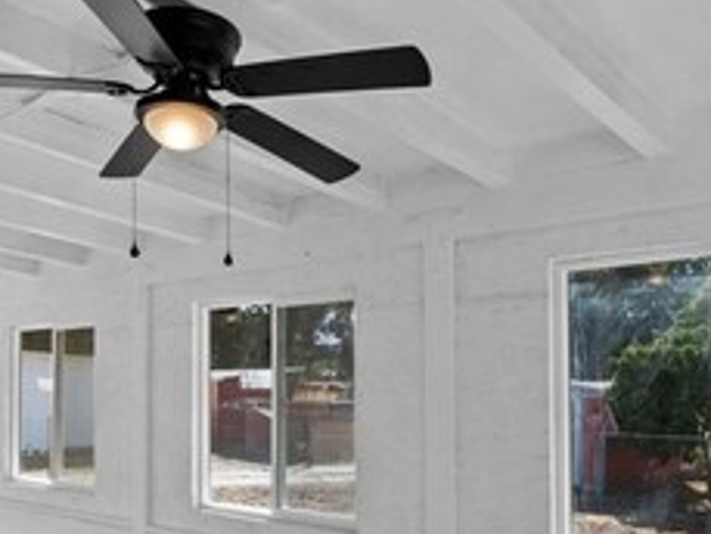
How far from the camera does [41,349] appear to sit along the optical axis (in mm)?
6674

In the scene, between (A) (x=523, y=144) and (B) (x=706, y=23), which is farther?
(A) (x=523, y=144)

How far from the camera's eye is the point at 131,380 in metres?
5.58

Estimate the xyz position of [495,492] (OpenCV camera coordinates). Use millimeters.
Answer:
(656, 1113, 3835)

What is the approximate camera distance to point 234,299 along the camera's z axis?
5109 mm

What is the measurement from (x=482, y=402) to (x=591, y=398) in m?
0.50

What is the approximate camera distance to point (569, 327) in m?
3.86

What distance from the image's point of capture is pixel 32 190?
416 cm

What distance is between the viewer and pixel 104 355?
5.83 metres

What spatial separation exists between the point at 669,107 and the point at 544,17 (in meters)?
1.24

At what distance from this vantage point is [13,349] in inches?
266

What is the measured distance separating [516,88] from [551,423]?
1512mm

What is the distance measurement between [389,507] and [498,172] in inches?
71.4

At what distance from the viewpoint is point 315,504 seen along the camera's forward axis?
15.2ft

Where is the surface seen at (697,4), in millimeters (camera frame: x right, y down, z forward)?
(1020, -775, 2689)

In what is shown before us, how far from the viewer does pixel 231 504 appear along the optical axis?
5.03 m

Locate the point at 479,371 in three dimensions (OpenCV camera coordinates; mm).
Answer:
(587, 539, 3969)

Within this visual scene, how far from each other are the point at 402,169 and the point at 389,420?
52.3 inches

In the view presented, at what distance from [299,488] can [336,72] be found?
10.4 ft
